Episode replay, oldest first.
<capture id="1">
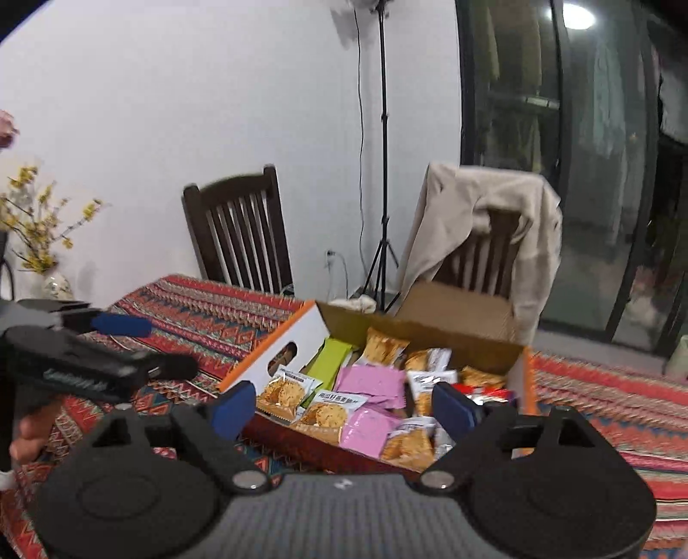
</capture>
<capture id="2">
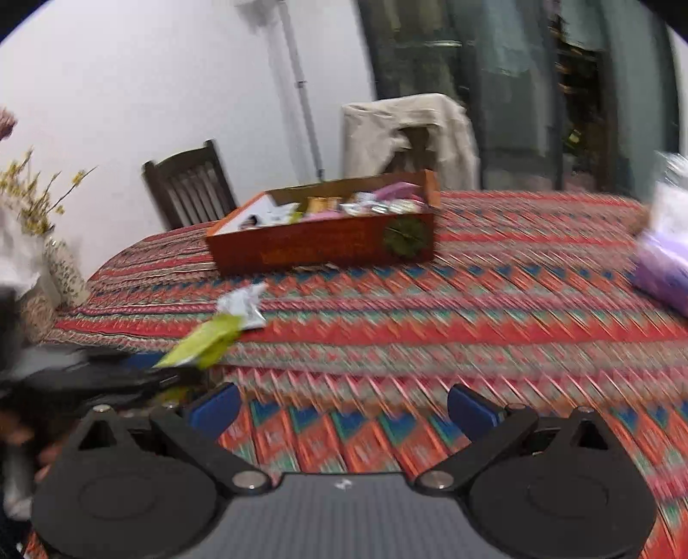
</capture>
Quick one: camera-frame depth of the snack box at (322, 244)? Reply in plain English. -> 403 mm, roughly.
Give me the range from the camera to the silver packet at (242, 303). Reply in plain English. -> 340 mm or so.
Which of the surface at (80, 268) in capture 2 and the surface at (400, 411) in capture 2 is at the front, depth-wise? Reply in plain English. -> The surface at (400, 411) in capture 2 is closest.
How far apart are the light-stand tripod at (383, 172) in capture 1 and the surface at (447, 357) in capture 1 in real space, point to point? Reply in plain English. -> About 1413 mm apart.
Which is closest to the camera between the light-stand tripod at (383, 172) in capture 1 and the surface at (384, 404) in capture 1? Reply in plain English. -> The surface at (384, 404) in capture 1 is in front.
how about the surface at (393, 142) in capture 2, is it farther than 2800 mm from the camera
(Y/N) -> N
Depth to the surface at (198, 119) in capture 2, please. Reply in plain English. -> Roughly 1025 mm from the viewpoint.
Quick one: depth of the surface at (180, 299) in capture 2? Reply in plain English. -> Around 436 mm.
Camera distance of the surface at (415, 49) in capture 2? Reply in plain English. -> Looks like 1579 mm.
